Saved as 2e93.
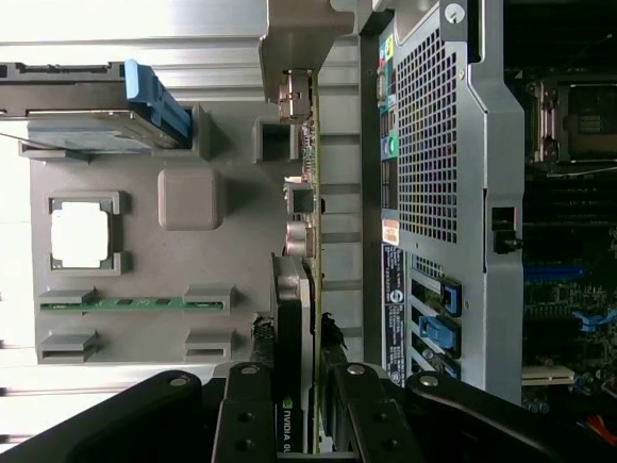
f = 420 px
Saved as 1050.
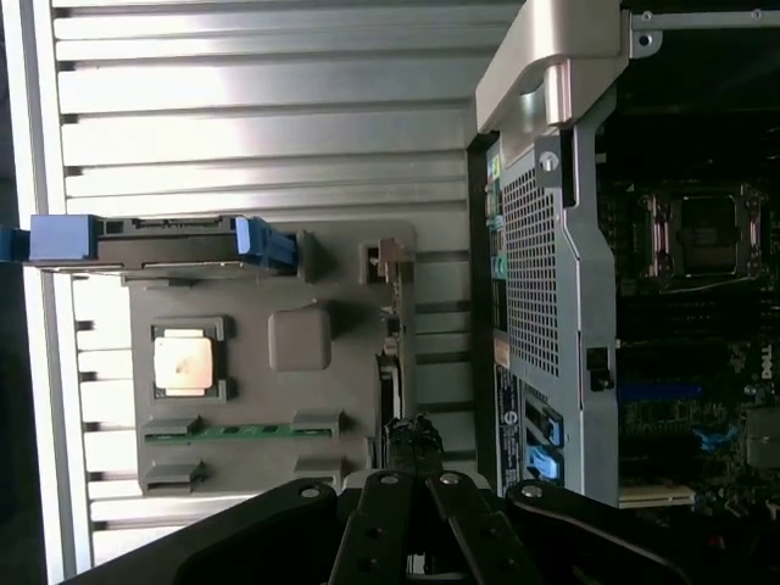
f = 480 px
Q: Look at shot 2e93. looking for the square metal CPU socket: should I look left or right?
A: Left
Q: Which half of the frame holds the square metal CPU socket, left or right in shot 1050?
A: Left
